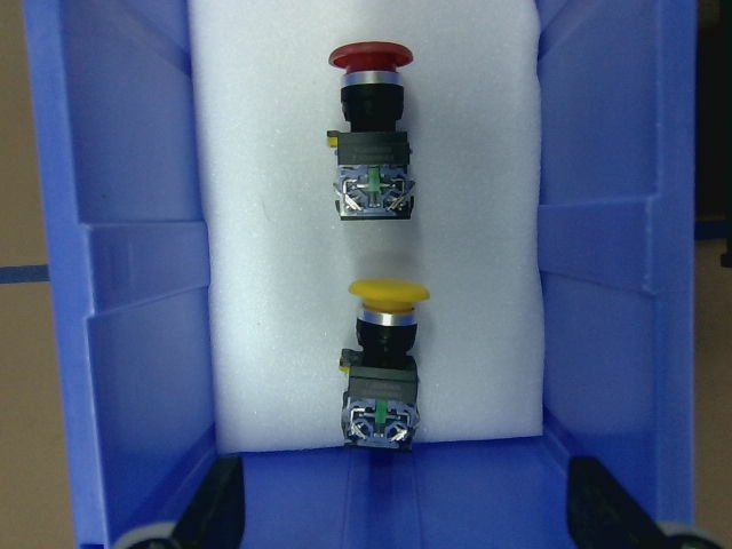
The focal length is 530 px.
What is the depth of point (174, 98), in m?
0.244
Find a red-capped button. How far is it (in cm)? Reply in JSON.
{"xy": [361, 56], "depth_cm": 23.4}
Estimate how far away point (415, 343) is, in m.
0.276
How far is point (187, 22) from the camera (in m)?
0.261
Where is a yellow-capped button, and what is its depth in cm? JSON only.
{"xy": [382, 294], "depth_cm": 24.6}
